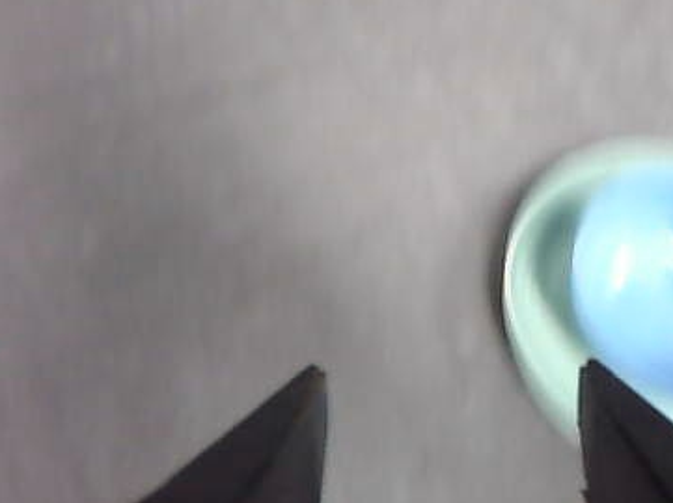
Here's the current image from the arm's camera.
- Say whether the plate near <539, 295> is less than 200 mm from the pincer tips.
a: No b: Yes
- a
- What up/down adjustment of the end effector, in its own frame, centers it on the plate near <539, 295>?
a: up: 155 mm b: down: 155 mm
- b
